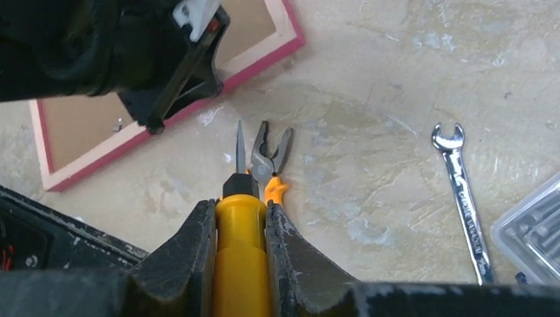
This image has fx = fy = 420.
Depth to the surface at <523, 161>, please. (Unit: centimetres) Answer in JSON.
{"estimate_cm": 27.4}
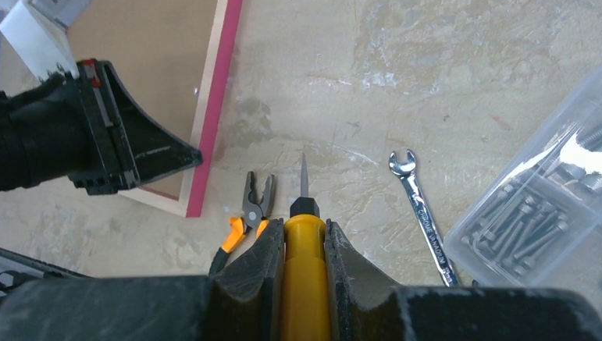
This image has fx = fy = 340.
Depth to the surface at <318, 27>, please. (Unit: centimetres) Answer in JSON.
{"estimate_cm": 30.5}
